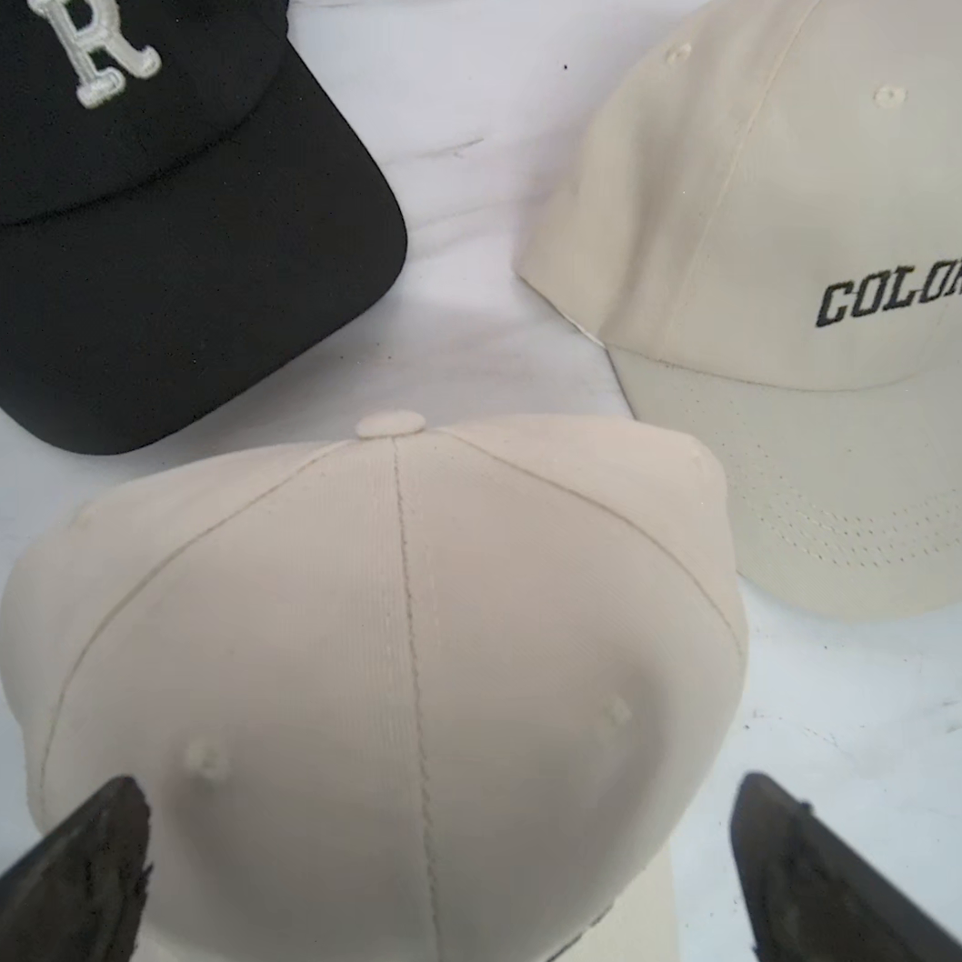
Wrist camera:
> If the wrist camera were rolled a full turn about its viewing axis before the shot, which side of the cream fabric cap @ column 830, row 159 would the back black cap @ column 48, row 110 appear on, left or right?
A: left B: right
A: left
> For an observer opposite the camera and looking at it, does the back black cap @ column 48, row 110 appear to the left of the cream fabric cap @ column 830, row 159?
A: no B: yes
A: no
